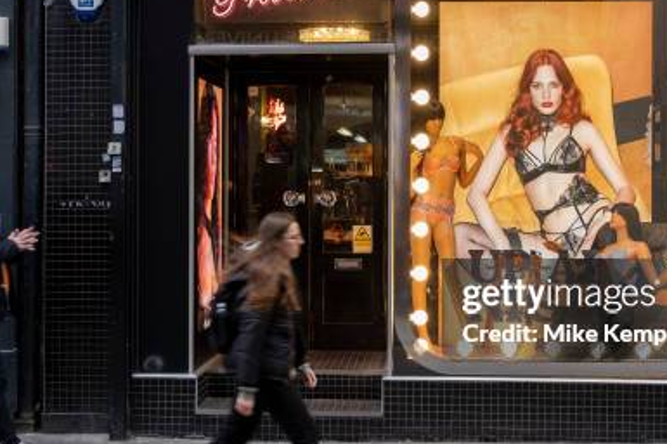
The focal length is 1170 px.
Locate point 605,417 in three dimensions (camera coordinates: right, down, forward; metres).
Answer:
(1.97, 1.41, 8.50)

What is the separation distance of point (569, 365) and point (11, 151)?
174 inches

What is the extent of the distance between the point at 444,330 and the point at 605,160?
5.75ft

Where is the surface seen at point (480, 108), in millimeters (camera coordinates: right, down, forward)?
(1112, -857, 8805)

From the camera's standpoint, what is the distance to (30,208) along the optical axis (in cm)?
871

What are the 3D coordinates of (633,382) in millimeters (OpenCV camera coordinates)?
(2173, 1161, 8493)

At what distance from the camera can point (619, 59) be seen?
8715 millimetres

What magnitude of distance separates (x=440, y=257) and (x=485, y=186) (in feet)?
2.09

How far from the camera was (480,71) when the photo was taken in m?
8.81

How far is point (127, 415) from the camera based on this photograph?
8.64 meters

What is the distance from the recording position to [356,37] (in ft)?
28.9

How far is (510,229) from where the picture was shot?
8.81 meters

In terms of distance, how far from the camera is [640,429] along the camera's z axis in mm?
8493

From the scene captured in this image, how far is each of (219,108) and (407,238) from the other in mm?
2041

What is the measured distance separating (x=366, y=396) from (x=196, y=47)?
9.68 feet

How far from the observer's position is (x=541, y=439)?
853cm

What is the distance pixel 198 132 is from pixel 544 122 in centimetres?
263

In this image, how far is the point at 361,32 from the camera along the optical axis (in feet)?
28.9
